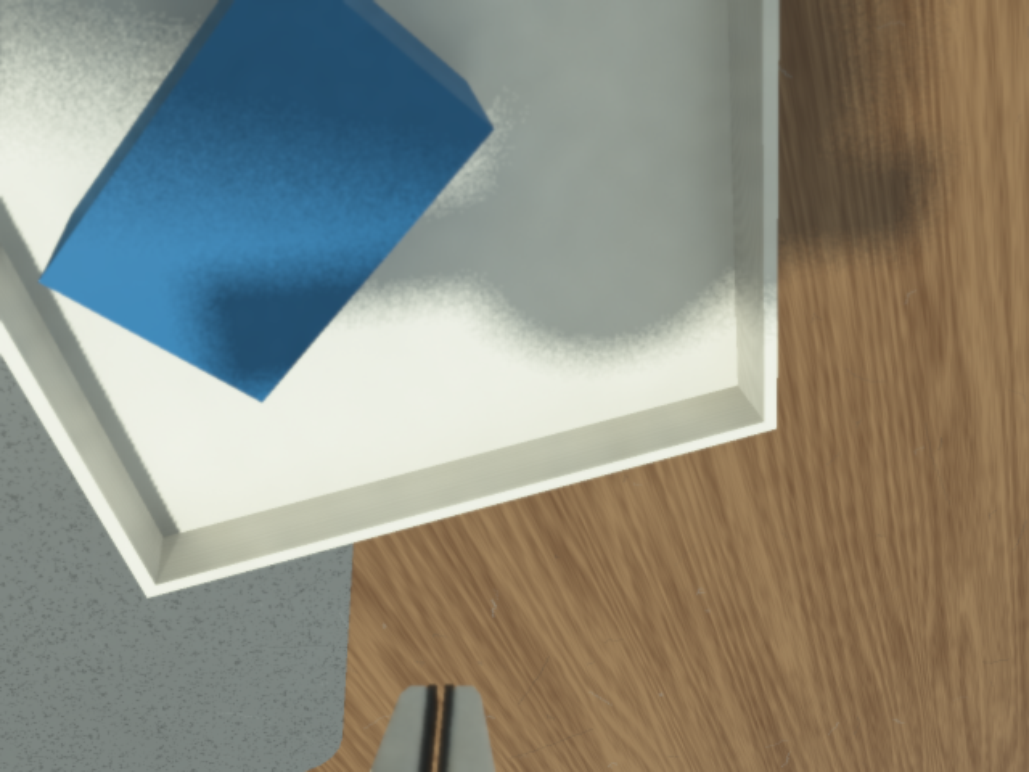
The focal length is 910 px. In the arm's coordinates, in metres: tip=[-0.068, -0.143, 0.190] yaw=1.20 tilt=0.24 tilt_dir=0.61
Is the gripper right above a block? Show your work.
Block: pixel (267, 184)
Going straight down, the gripper lands at: (377, 316)
Error right in the picture ≈ -0.018 m
Error up in the picture ≈ 0.046 m
Picture right, in the arm's axes = (cos(yaw), sin(yaw)) = (cos(1.20), sin(1.20)) = (0.362, 0.932)
Picture up, in the arm's axes = (-sin(yaw), cos(yaw)) = (-0.932, 0.362)
Move = error right × picture right + error up × picture up = -0.018 × (0.362, 0.932) + 0.046 × (-0.932, 0.362) = (-0.049, 0.000) m
New position = tip + move = (-0.068, -0.143) + (-0.049, 0.000) = (-0.117, -0.143) m
Length of the move = √((-0.049)² + 0.000²) = 0.049 m
Lined up (within 0.02 m)? 0.049 ≥ 0.02, so no
